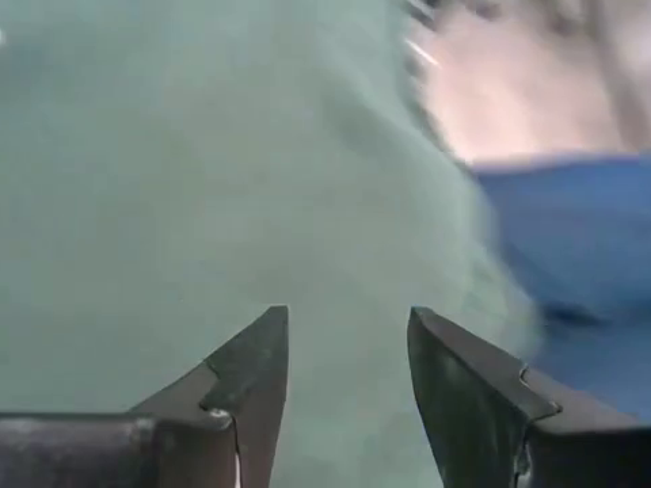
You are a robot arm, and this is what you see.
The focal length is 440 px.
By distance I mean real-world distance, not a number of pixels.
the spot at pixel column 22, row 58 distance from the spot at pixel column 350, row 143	0.171m
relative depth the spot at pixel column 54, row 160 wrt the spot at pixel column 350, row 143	-0.066m
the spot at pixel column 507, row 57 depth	1.759m
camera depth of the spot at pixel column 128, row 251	0.189m
